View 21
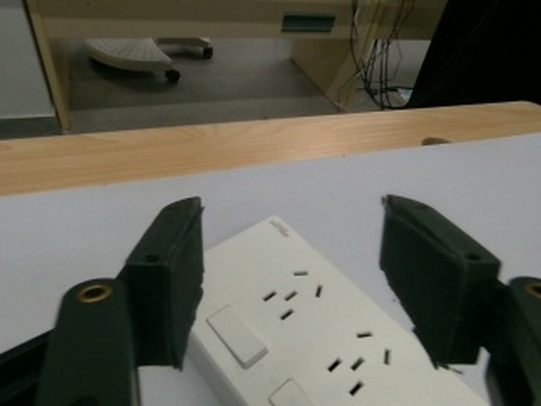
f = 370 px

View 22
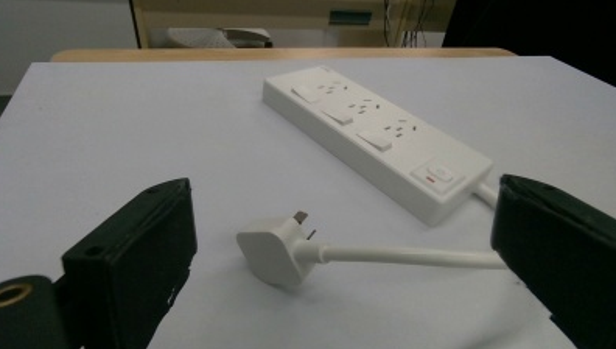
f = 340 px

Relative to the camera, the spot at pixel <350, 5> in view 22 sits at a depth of 1532 millimeters.
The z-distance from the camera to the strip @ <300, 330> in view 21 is 176 millimeters.
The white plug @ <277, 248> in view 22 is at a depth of 173 millimeters.
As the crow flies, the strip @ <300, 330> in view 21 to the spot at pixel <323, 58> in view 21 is 1774 millimeters.
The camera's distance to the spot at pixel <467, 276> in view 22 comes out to 218 millimeters.
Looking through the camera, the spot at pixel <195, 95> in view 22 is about 350 millimeters away.
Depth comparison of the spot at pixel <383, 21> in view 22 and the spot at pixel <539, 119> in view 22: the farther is the spot at pixel <383, 21> in view 22.
